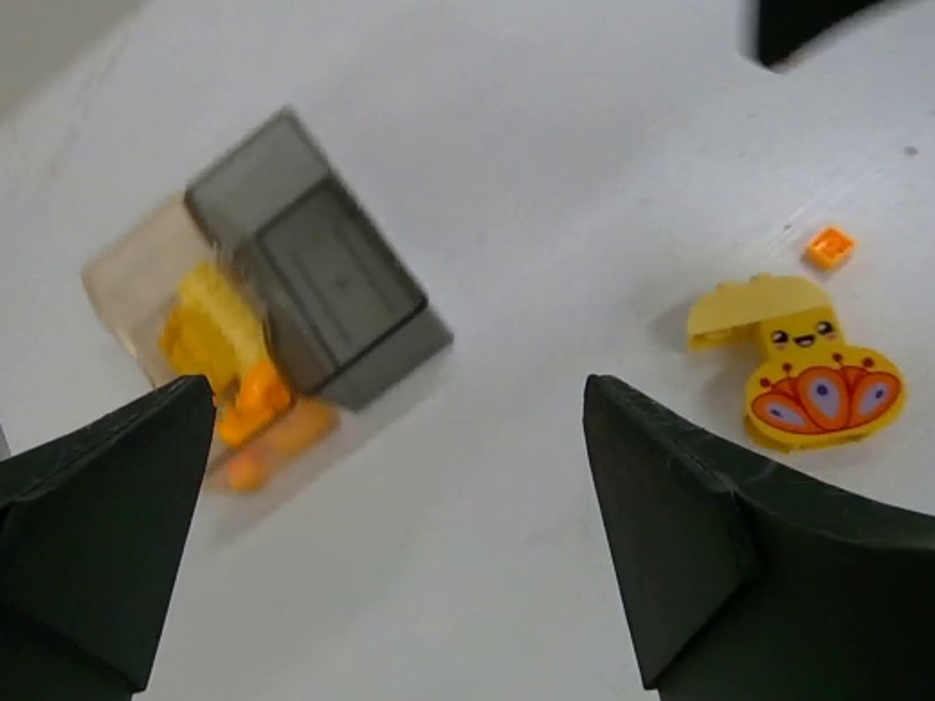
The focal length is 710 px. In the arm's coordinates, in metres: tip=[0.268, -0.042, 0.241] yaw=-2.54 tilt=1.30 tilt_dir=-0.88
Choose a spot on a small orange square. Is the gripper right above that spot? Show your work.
Small orange square: pixel (833, 245)
Where the gripper would land: (565, 514)
Gap right in the image ≈ 0.143 m
Gap up in the image ≈ 0.119 m
Image right, in the arm's axes = (cos(yaw), sin(yaw)) = (cos(-2.54), sin(-2.54)) = (-0.824, -0.566)
Image up, in the arm's axes = (-sin(yaw), cos(yaw)) = (0.566, -0.824)
Move = gap right × image right + gap up × image up = 0.143 × (-0.824, -0.566) + 0.119 × (0.566, -0.824) = (-0.050, -0.179) m
New position = tip + move = (0.268, -0.042) + (-0.050, -0.179) = (0.218, -0.221) m
Distance to move = √((-0.050)² + (-0.179)²) = 0.186 m
Lined up (within 0.02 m)? 0.186 ≥ 0.02, so no
